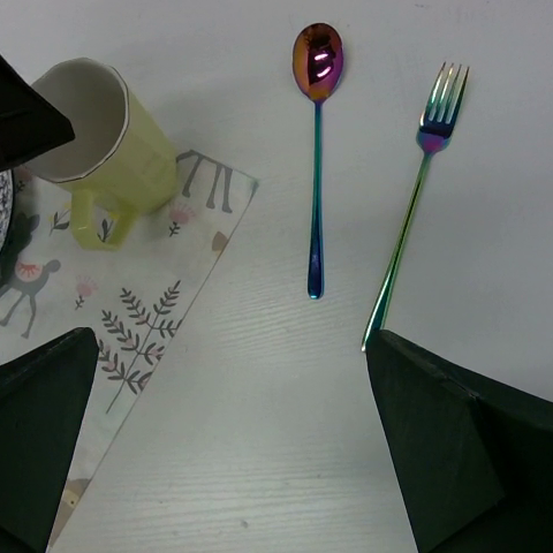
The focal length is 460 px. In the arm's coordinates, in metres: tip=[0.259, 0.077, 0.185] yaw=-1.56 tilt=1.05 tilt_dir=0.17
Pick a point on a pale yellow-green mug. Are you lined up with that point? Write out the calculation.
Pale yellow-green mug: at (119, 164)
Going straight down, the gripper lands at: (302, 346)
Offset right in the picture ≈ -0.095 m
Offset up in the picture ≈ 0.108 m
Picture right, in the arm's axes = (cos(yaw), sin(yaw)) = (cos(-1.56), sin(-1.56)) = (0.011, -1.000)
Picture up, in the arm's axes = (-sin(yaw), cos(yaw)) = (1.000, 0.011)
Move = offset right * picture right + offset up * picture up = -0.095 * (0.011, -1.000) + 0.108 * (1.000, 0.011) = (0.107, 0.096) m
Goal = tip + move = (0.259, 0.077) + (0.107, 0.096) = (0.366, 0.173) m
Distance to move = sqrt(0.107^2 + 0.096^2) = 0.144 m
Lined up (within 0.02 m)? 0.144 >= 0.02, so no
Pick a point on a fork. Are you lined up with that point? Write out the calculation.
Fork: at (438, 118)
Going straight down, the gripper lands at: (302, 346)
Offset right in the picture ≈ 0.102 m
Offset up in the picture ≈ 0.160 m
Picture right, in the arm's axes = (cos(yaw), sin(yaw)) = (cos(-1.56), sin(-1.56)) = (0.011, -1.000)
Picture up, in the arm's axes = (-sin(yaw), cos(yaw)) = (1.000, 0.011)
Move = offset right * picture right + offset up * picture up = 0.102 * (0.011, -1.000) + 0.160 * (1.000, 0.011) = (0.161, -0.100) m
Goal = tip + move = (0.259, 0.077) + (0.161, -0.100) = (0.420, -0.023) m
Distance to move = sqrt(0.161^2 + (-0.100)^2) = 0.190 m
Lined up (within 0.02 m)? 0.190 >= 0.02, so no
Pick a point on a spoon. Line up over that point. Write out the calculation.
Spoon: at (318, 45)
Going straight down, the gripper lands at: (302, 346)
Offset right in the picture ≈ 0.021 m
Offset up in the picture ≈ 0.220 m
Picture right, in the arm's axes = (cos(yaw), sin(yaw)) = (cos(-1.56), sin(-1.56)) = (0.011, -1.000)
Picture up, in the arm's axes = (-sin(yaw), cos(yaw)) = (1.000, 0.011)
Move = offset right * picture right + offset up * picture up = 0.021 * (0.011, -1.000) + 0.220 * (1.000, 0.011) = (0.220, -0.019) m
Goal = tip + move = (0.259, 0.077) + (0.220, -0.019) = (0.479, 0.058) m
Distance to move = sqrt(0.220^2 + (-0.019)^2) = 0.221 m
Lined up to begin with (within 0.02 m)? 0.221 >= 0.02, so no
